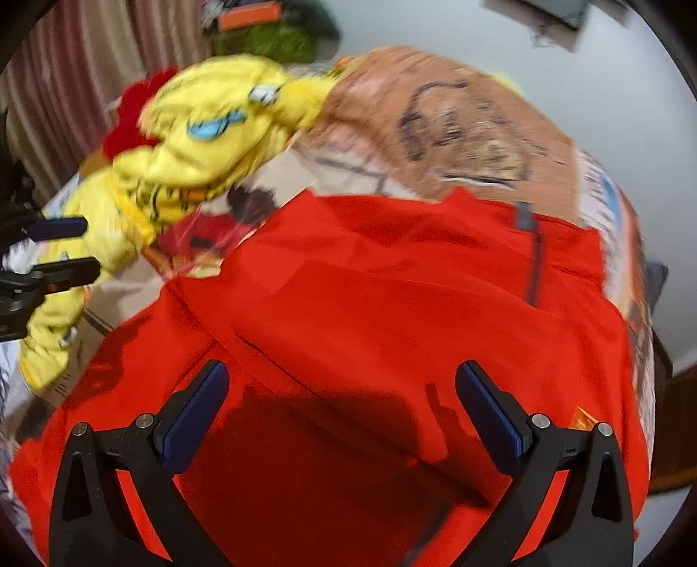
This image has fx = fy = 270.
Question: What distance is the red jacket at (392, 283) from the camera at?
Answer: 202 mm

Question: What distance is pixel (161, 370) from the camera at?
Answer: 148 mm

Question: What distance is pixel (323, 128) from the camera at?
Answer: 349 mm

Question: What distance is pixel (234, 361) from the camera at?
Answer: 162 mm

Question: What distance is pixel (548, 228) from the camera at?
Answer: 233 mm

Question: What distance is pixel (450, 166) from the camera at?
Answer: 341 mm

